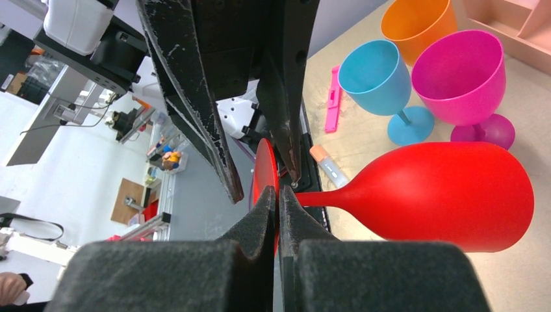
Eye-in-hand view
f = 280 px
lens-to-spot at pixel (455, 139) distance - 16 in
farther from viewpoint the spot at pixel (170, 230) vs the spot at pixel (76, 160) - the spot at pixel (76, 160)
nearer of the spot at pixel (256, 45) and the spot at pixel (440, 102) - the spot at pixel (256, 45)
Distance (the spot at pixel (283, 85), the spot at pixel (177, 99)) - 3 in
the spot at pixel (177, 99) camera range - 7 in
